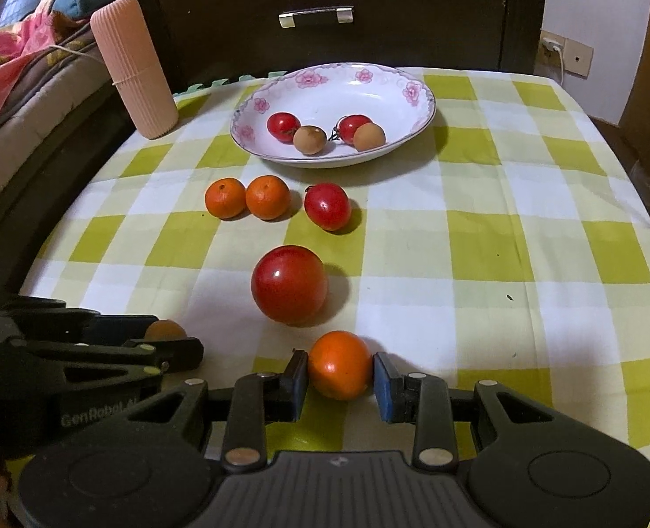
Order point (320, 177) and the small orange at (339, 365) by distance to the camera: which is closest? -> Closer: the small orange at (339, 365)
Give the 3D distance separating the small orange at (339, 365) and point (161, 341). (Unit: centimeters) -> roughly 9.0 centimeters
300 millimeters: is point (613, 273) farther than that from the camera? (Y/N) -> N
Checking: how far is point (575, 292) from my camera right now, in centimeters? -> Close to 16.4 centimeters.
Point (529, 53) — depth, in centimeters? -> I'd say 28.2 centimeters.
